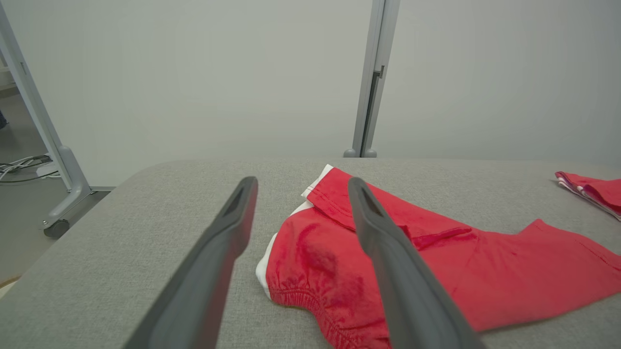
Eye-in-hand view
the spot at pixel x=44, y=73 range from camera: 66 cm.
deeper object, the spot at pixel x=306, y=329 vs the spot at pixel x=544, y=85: The spot at pixel x=544, y=85.
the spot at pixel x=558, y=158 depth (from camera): 82 cm.
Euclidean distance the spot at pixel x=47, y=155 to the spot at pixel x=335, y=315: 166 cm.
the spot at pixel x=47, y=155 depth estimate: 115 cm.
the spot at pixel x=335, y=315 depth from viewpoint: 18 cm.
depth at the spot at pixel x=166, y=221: 31 cm.
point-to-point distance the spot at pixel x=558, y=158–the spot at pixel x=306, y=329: 110 cm.
